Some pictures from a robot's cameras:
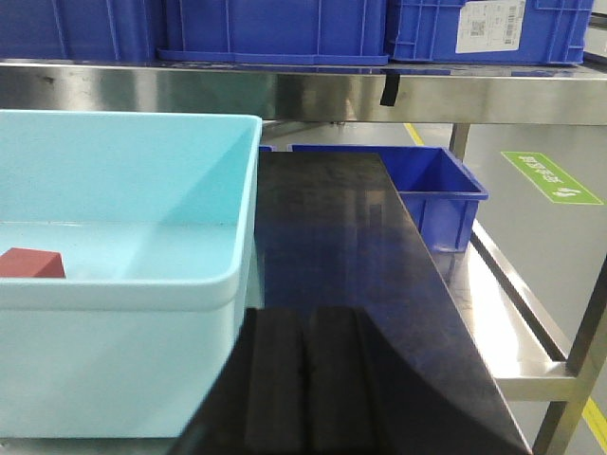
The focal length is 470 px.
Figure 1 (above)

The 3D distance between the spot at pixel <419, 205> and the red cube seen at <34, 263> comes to 0.853 meters.
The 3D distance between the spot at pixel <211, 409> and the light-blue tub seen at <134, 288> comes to 0.118 meters.
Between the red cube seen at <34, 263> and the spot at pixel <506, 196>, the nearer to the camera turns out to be the red cube seen at <34, 263>.
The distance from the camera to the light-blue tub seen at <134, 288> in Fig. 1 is 0.185 meters.
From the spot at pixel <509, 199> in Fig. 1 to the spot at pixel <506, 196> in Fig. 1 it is 0.024 meters.
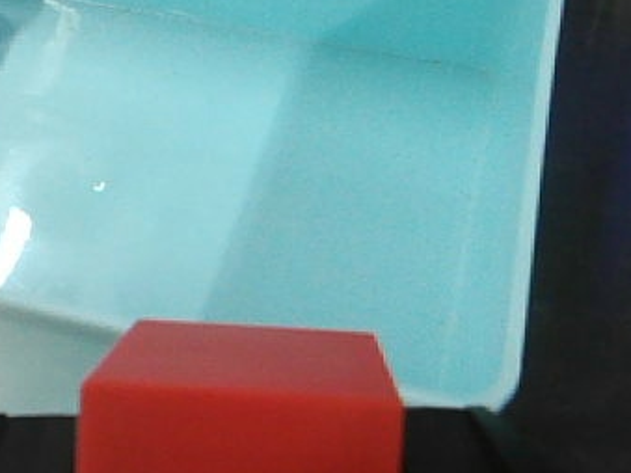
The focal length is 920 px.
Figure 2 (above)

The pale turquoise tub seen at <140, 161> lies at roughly 0.390 meters from the camera.
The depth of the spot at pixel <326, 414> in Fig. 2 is 0.093 meters.
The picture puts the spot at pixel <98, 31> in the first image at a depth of 0.602 meters.
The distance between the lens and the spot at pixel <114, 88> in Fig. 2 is 0.416 meters.
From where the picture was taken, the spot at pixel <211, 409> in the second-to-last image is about 0.079 meters away.
